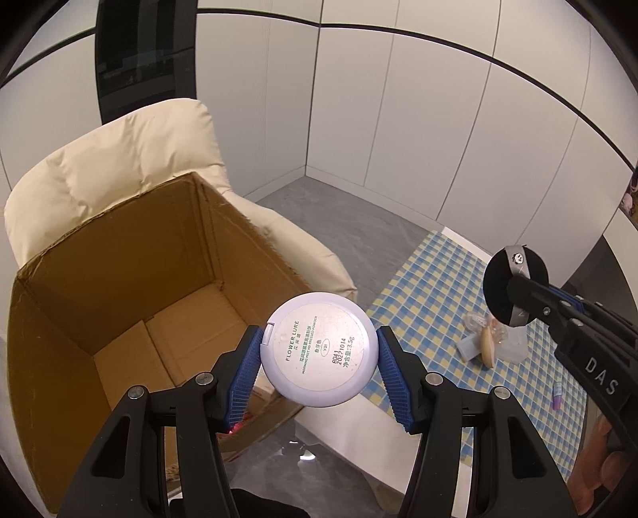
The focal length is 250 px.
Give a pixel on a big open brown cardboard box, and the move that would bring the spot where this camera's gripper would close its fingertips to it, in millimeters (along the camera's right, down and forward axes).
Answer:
[120, 287], offset (-286, -9, 140)

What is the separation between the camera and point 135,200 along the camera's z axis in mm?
229

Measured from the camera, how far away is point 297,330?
4.39 inches

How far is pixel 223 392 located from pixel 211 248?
0.32 metres

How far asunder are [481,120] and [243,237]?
116.0 cm

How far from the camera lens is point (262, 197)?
1.35 meters

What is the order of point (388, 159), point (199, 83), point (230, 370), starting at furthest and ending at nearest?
point (388, 159)
point (199, 83)
point (230, 370)

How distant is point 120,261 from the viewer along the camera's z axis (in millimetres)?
253

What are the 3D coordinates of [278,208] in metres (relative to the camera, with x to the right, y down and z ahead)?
(-0.210, -0.330, 1.294)

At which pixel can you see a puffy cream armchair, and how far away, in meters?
(120, 159), 0.325 meters

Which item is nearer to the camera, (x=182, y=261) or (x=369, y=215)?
(x=182, y=261)

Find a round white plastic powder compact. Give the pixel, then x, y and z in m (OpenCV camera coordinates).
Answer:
[319,355], at (0.001, 0.039, 0.106)

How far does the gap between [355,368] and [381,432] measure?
221mm

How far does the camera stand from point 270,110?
3.310 feet

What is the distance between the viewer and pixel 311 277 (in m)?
0.34

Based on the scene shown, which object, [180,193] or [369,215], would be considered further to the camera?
[369,215]

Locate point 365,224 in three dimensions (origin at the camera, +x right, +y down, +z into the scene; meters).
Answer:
(0.255, -0.243, 1.274)

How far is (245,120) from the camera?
3.071 ft

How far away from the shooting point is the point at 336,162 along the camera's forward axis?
138.8cm

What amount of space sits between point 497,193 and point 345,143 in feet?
2.87
